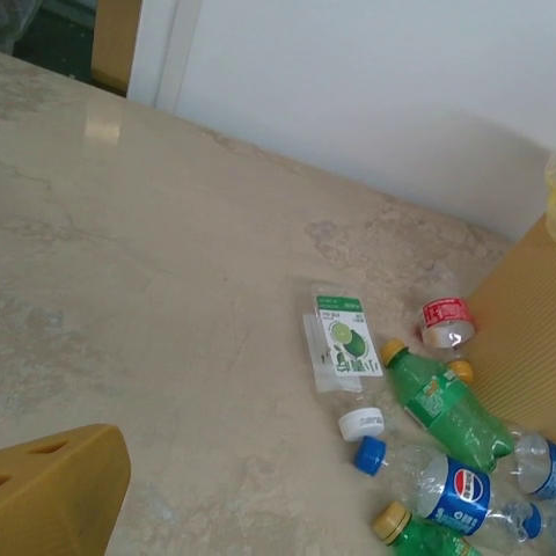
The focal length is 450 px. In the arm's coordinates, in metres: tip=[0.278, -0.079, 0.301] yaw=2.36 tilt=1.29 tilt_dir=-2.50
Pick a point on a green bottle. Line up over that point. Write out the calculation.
Green bottle: at (430, 390)
Spot straight below the gripper: below the picture
Offset right in the picture: about 0.214 m
Offset up in the picture: about 0.198 m
Picture right, in the arm's axes = (cos(yaw), sin(yaw)) = (cos(2.36), sin(2.36)) = (-0.710, 0.704)
Picture up, in the arm's axes = (-sin(yaw), cos(yaw)) = (-0.704, -0.710)
Move = offset right * picture right + offset up * picture up = 0.214 * (-0.710, 0.704) + 0.198 * (-0.704, -0.710) = (-0.291, 0.010) m
Goal = tip + move = (0.278, -0.079) + (-0.291, 0.010) = (-0.013, -0.069) m
Distance to move = sqrt((-0.291)^2 + 0.010^2) = 0.291 m
Lined up before moving (within 0.02 m)? 0.291 >= 0.02, so no
